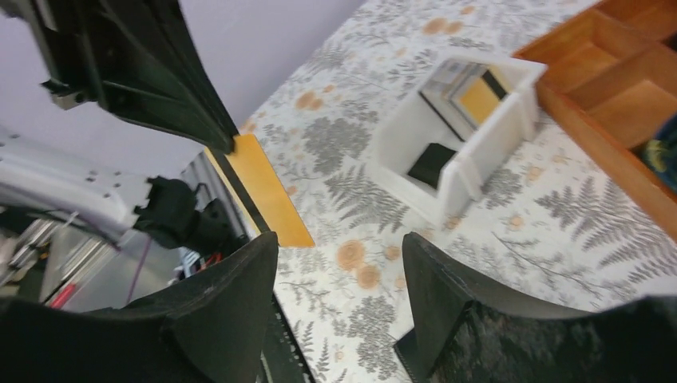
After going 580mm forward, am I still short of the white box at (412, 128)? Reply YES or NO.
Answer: NO.
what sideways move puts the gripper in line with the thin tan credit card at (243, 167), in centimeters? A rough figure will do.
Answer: Left by 6cm.
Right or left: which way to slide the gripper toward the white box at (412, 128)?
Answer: Right.
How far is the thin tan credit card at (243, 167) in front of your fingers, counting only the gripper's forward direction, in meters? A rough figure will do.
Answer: ~0.07m.
